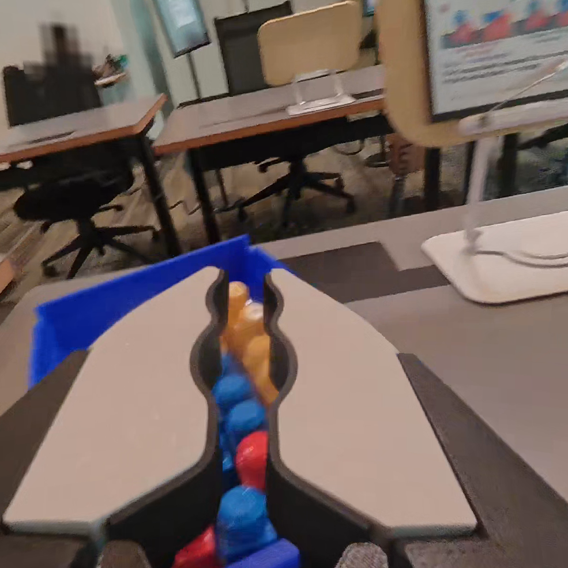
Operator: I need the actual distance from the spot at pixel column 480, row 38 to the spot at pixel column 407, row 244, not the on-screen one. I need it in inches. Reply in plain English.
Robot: I get 9.7 inches.
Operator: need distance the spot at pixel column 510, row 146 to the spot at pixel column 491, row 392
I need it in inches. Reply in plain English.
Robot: About 60.0 inches apart.
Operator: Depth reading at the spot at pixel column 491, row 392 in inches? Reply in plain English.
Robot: Roughly 15.0 inches from the viewpoint.
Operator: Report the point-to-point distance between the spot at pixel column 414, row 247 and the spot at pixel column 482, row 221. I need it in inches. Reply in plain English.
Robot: It comes to 4.1 inches.
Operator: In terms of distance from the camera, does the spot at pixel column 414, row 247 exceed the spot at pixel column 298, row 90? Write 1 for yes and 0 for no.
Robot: 0
